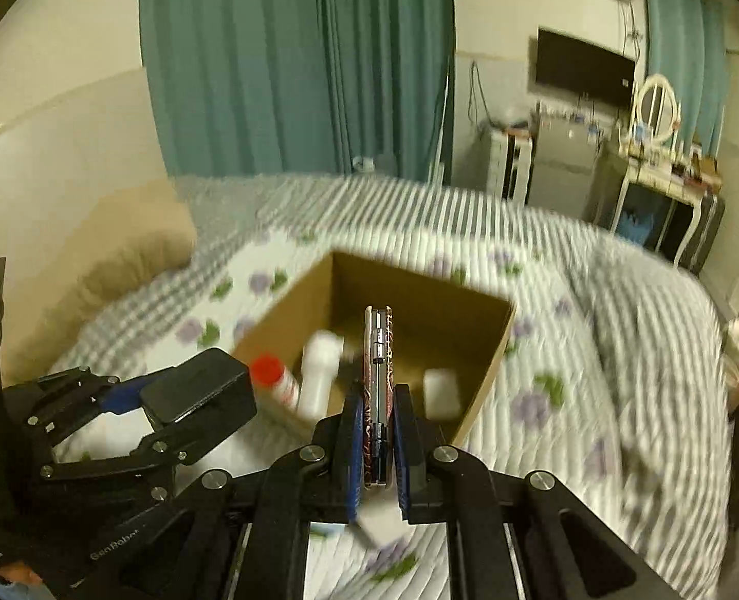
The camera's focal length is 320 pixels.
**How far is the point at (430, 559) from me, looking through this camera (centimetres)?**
About 18.7 cm

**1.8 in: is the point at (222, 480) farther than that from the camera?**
Yep

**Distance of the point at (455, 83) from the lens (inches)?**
About 70.2 in

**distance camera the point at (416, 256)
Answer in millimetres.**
About 512 mm

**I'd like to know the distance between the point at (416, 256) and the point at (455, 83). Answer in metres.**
About 1.993 m

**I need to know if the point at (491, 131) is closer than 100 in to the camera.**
Yep

